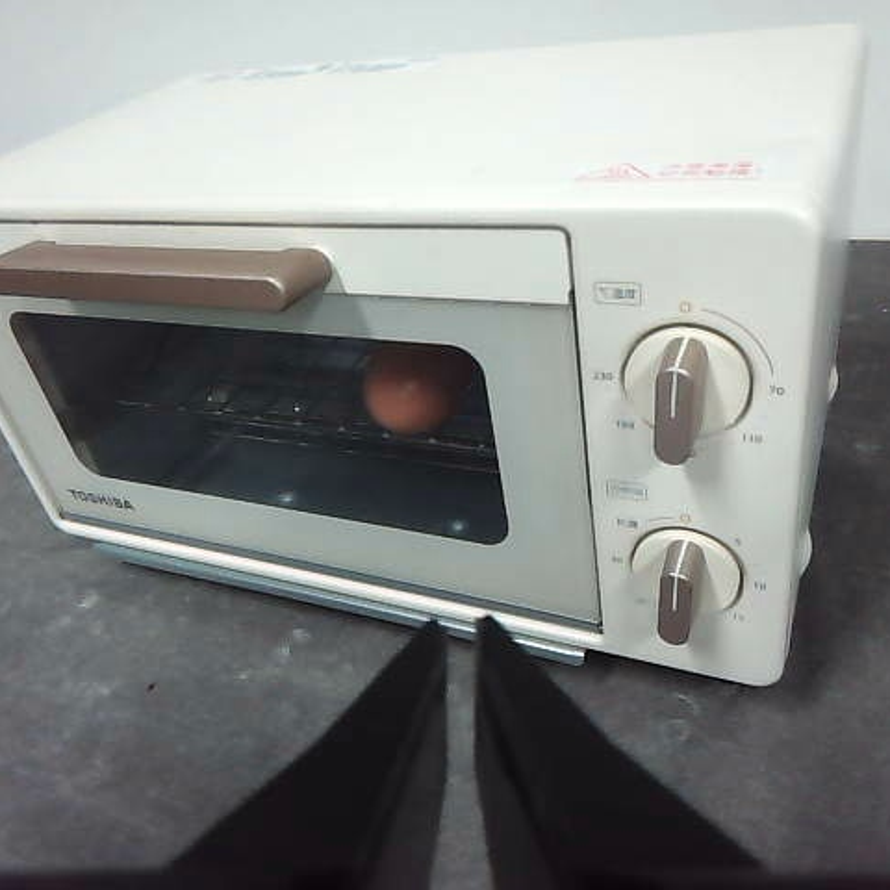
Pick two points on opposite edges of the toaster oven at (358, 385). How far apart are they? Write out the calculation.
Actual span ≈ 26.1 cm
Edge pixels: (342, 606), (382, 66)
Span in the image = √((382 − 342)² + (606 − 66)²) = 541 px
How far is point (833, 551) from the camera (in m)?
0.387
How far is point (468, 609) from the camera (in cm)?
34.8
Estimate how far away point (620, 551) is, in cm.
29.0
